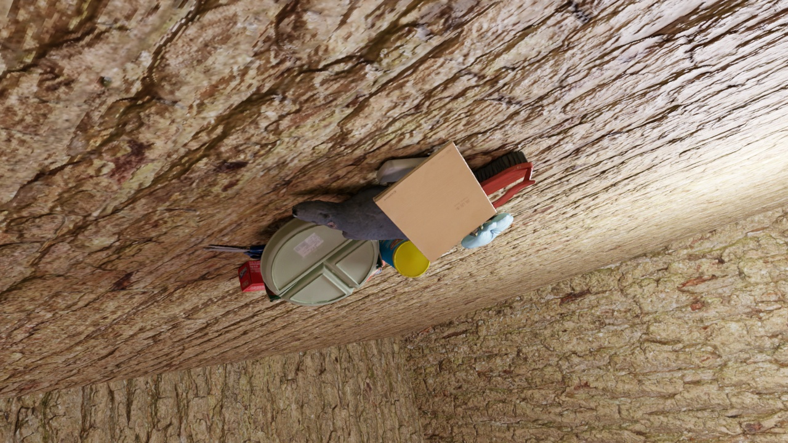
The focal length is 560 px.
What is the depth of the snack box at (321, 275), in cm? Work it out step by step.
Endpoints: (266, 292), (382, 262)
Physical size ≈ 24.9 cm
Size in the image = √((382 − 266)² + (292 − 262)²) = 120 px
Depth = focal length × physical size ÷ size in the image = 560 × 24.9 ÷ 120 = 116.2 cm
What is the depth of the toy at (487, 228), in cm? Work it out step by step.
Endpoints: (465, 248), (511, 215)
Physical size ≈ 13.9 cm
Size in the image = √((511 − 465)² + (248 − 215)²) = 57 px
Depth = focal length × physical size ÷ size in the image = 560 × 13.9 ÷ 57 = 136.6 cm
